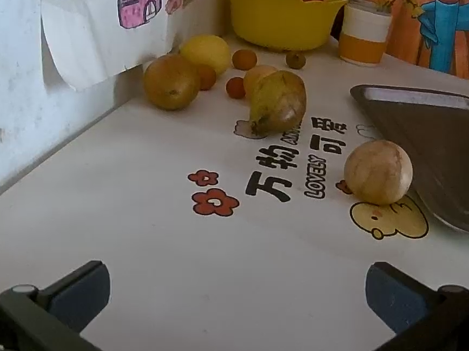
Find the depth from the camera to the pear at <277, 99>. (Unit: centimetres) 34.5 cm
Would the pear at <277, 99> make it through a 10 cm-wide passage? Yes
